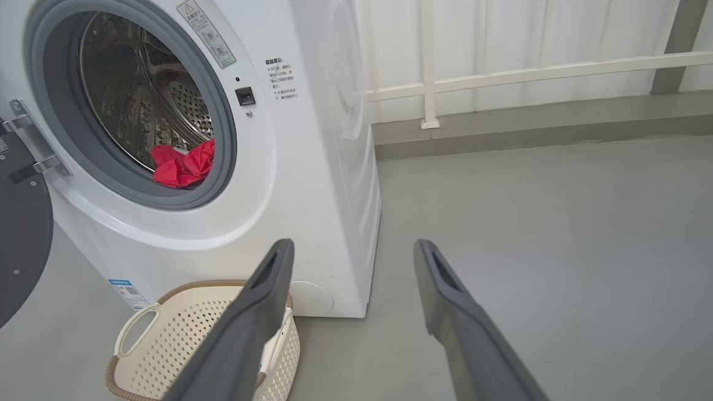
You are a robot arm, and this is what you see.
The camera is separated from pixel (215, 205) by 49.7 centimeters.
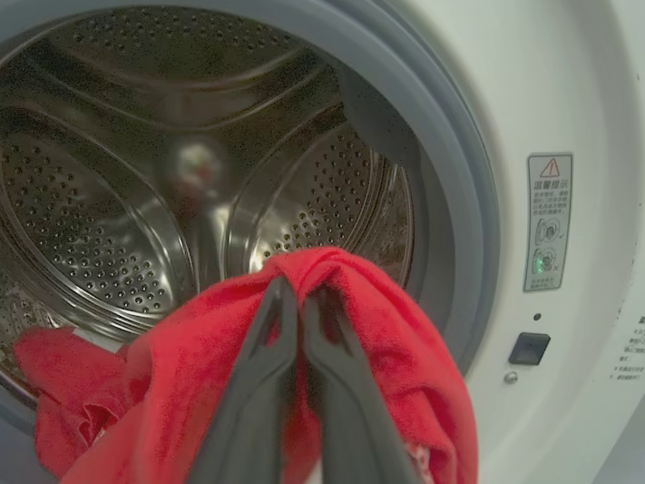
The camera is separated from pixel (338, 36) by 17.0 centimeters.
